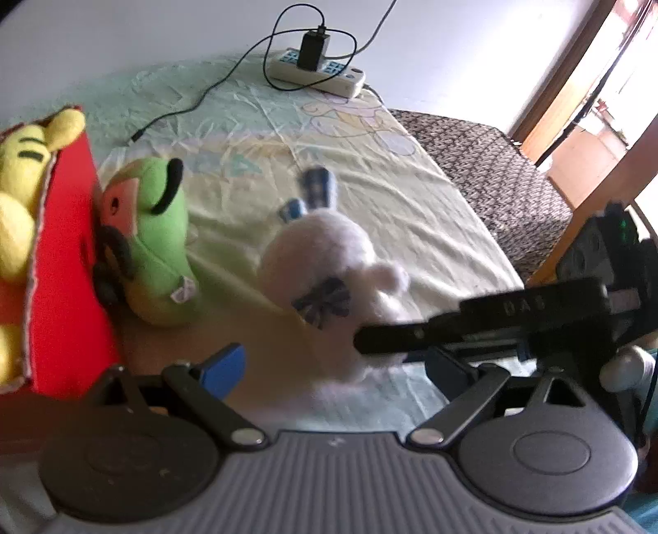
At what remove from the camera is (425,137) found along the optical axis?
0.73 meters

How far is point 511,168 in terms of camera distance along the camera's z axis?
32.12 inches

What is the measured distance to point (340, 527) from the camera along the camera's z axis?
3.5 centimetres

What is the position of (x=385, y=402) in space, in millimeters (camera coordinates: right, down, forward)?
(35, 98, 213)

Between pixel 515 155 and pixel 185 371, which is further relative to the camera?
pixel 515 155

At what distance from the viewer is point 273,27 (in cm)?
44.2

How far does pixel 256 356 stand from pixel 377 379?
92 millimetres

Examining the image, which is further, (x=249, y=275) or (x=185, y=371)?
(x=249, y=275)

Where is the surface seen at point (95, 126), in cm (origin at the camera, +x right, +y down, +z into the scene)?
(-33.8, -20.2, 28.4)

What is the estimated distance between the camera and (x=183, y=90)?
1.208ft

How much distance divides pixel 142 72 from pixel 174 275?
49.8 cm

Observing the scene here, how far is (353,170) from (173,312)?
262 mm

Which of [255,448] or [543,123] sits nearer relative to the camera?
[255,448]

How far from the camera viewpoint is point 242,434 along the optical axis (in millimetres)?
59

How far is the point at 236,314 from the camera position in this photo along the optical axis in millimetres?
218

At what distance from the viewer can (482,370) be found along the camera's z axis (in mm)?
95

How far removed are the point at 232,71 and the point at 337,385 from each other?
0.52 metres
